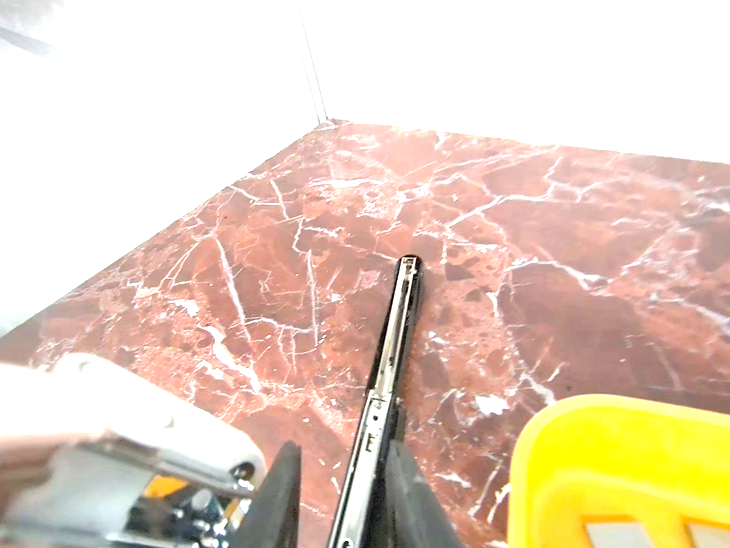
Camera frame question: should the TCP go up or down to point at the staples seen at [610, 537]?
down
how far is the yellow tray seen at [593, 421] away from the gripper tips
6.3 inches
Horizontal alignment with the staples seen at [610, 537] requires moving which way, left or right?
right
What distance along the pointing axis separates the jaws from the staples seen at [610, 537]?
1.4 inches
